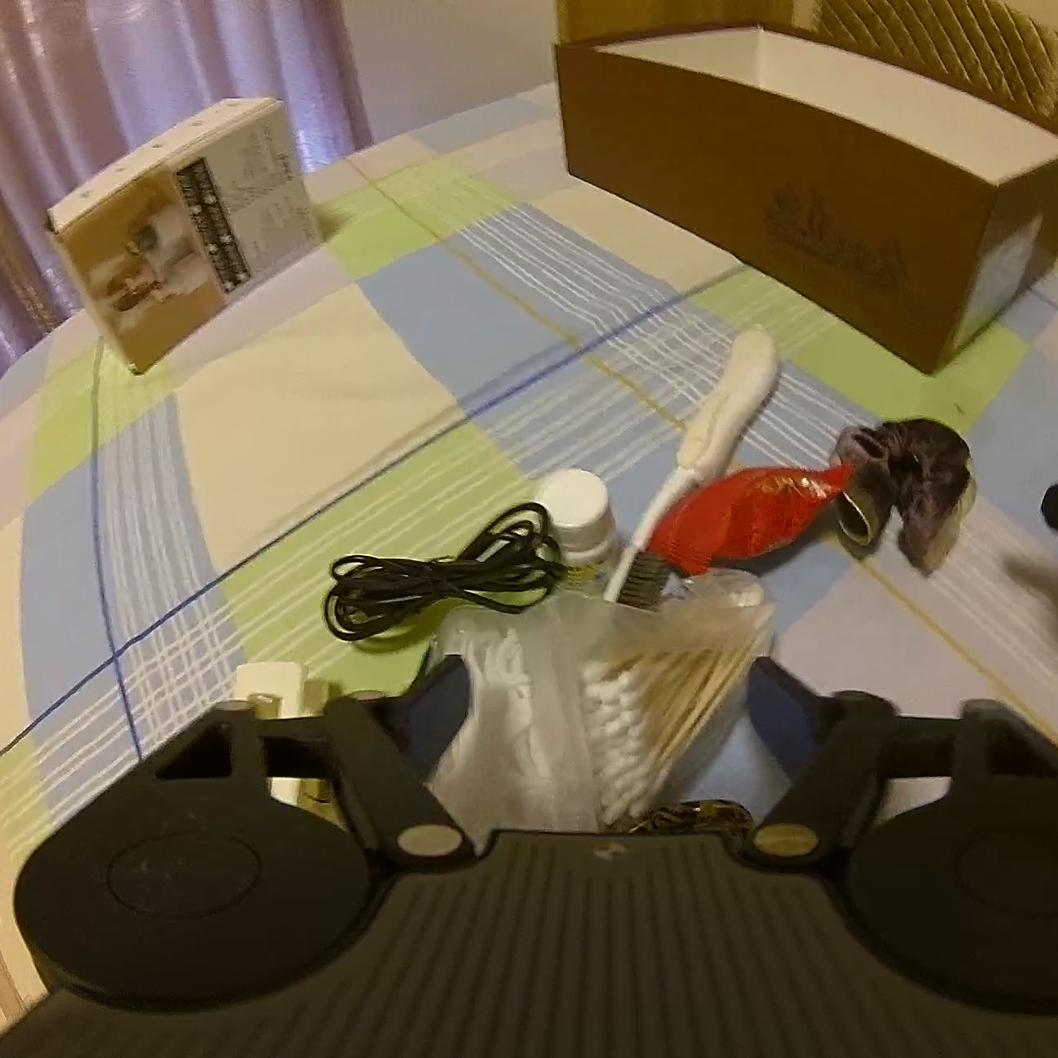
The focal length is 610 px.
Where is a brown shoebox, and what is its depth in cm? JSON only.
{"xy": [903, 200], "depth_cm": 23.9}
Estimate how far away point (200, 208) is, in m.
0.306
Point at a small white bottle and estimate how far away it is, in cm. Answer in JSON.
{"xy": [577, 502], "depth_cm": 19.6}
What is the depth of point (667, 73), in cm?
29.7
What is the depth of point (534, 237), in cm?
38.7
